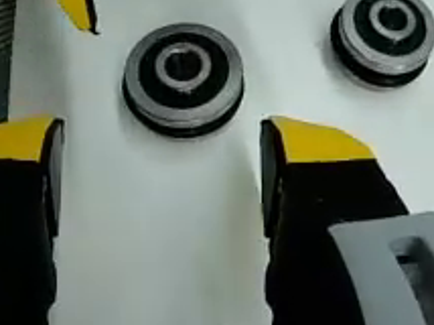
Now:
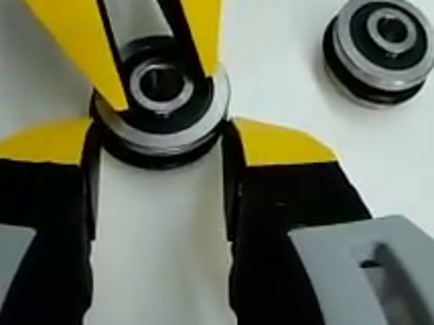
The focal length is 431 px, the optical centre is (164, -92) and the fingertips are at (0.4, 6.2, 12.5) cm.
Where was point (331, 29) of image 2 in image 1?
[337, 18]
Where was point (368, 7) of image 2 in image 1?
out of view
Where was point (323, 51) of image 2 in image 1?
[330, 38]
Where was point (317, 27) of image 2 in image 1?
[324, 16]
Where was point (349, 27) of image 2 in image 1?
[353, 16]
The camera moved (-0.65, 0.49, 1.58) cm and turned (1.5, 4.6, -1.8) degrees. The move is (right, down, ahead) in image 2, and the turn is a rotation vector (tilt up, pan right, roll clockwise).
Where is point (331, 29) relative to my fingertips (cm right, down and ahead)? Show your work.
In image 1: (337, 18)
Lens distortion: large, but it has little effect on this depth
With the camera's turn undone = (337, 18) rotated by (-1.5, -4.6, 1.8) degrees = (295, 32)
Disparity in x = 295 - 331 = -36 px
Pixels from centre = 295 - 164 = 131 px
Depth = (focal length × move right - pixels from centre × move ahead) / disparity = (431 × (-0.65) - 131 × 1.58) / (-36) = (-280.15 - 206.98) / (-36) = -487.13 / (-36) = 13.5 cm
Right of the camera ≈ 5.7 cm
Down from the camera ≈ 4.1 cm
Offset = (right, down, depth) - fingertips = (5.7, 4.1, 13.5) - (0.4, 6.2, 12.5) = (5.3, -2.1, 1.0) cm
Between the fingers? no
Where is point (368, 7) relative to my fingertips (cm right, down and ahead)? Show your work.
In image 1: out of view, so can't triangulate
Depth ≈ 14.1 cm
Right of the camera ≈ 7.4 cm
Down from the camera ≈ 3.6 cm
Offset = (right, down, depth) - fingertips = (7.4, 3.6, 14.1) - (0.4, 6.2, 12.5) = (7.0, -2.6, 1.6) cm
Between the fingers? no
